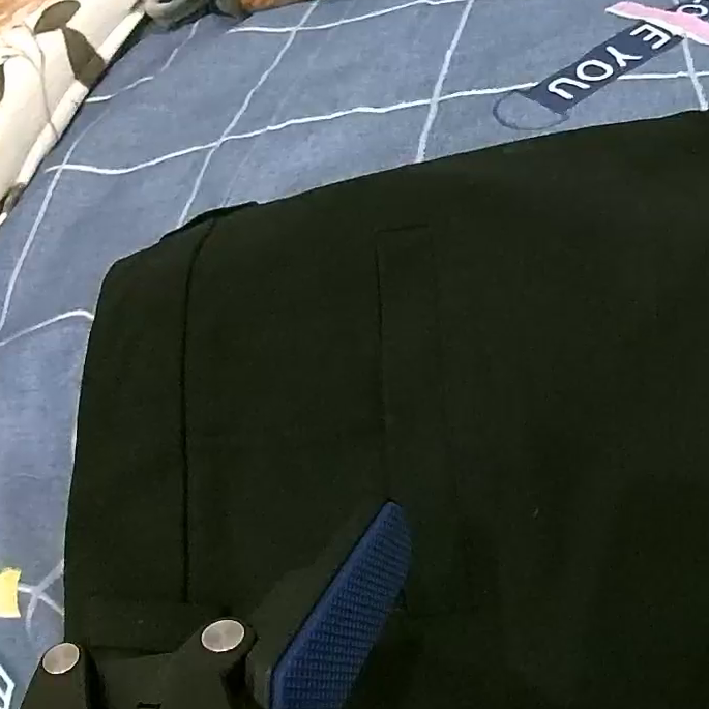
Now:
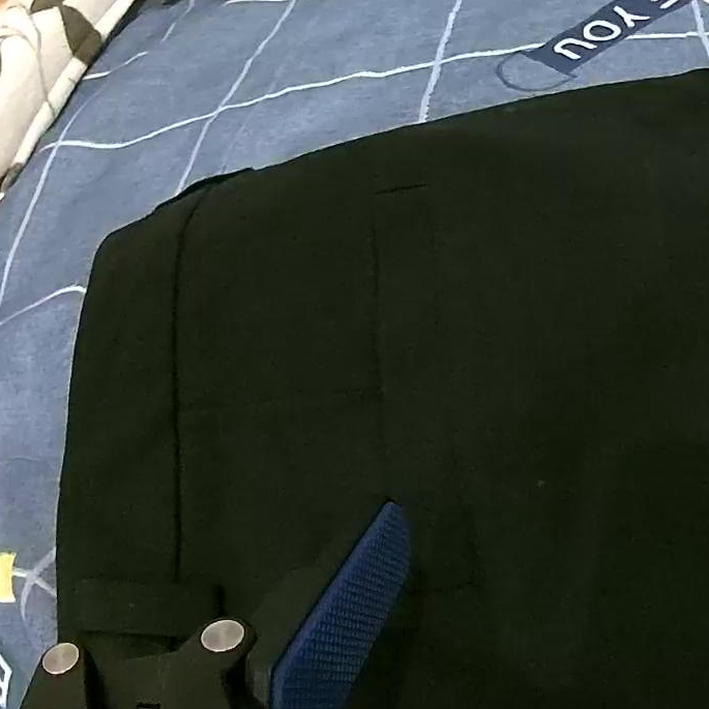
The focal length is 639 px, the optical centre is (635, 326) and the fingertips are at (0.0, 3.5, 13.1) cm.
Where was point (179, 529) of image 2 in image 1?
[186, 551]
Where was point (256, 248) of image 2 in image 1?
[263, 282]
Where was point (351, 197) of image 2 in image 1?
[355, 234]
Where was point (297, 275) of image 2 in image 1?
[304, 310]
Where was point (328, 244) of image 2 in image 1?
[334, 280]
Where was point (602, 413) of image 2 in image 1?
[598, 445]
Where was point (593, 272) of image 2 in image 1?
[588, 310]
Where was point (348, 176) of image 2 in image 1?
[353, 213]
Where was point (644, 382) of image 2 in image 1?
[637, 415]
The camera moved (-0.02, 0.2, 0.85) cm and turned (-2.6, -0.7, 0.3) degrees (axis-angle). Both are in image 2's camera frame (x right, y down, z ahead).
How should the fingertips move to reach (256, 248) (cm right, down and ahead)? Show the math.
Same point in image 1: (263, 282)
Lens distortion: too large to triangulate
Depth by eye ≈ 15.9 cm
Right of the camera ≈ -10.9 cm
Down from the camera ≈ -2.2 cm
Offset = (right, down, depth) - fingertips = (-10.9, -2.2, 15.9) - (0.0, 3.5, 13.1) = (-10.9, -5.7, 2.8) cm
Would the fingertips close on that exact spot? no
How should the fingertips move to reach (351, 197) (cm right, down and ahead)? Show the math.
Same point in image 1: (355, 234)
Lens distortion: too large to triangulate
Depth by eye ≈ 17.1 cm
Right of the camera ≈ -8.3 cm
Down from the camera ≈ -3.8 cm
Offset = (right, down, depth) - fingertips = (-8.3, -3.8, 17.1) - (0.0, 3.5, 13.1) = (-8.3, -7.3, 4.0) cm
Would the fingertips close on that exact spot? no
